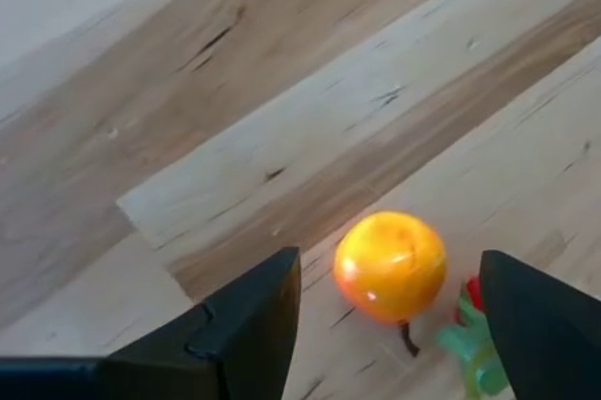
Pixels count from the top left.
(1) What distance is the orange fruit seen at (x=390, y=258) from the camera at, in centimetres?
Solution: I'd estimate 11.6 cm.
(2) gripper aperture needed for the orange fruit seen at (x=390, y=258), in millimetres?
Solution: I'd put it at 30 mm.
